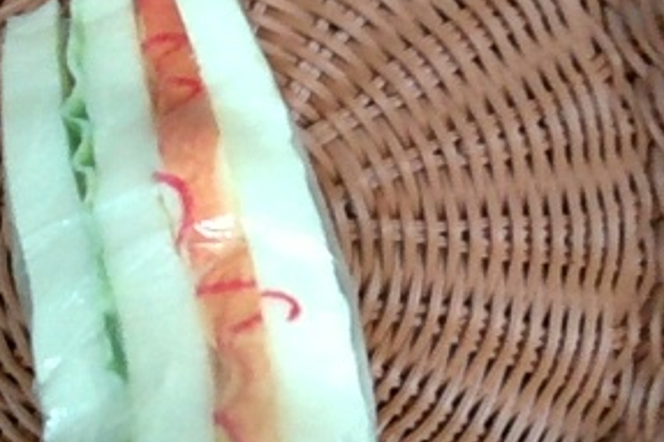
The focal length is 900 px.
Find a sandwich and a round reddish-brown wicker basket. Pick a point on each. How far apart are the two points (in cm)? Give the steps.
Sandwich: pixel (186, 341), depth ≈ 12.4 cm
Round reddish-brown wicker basket: pixel (623, 153), depth ≈ 21.0 cm
Gap in the image plane ≈ 9.6 cm
Depth gap = 21.0 − 12.4 = 8.6 cm
Total distance = √(gap in the image plane² + depth gap²) = √(9.6² + 8.6²) = 12.9 cm
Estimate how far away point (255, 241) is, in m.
0.130
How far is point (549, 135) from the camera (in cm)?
20.7
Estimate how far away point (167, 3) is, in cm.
16.2
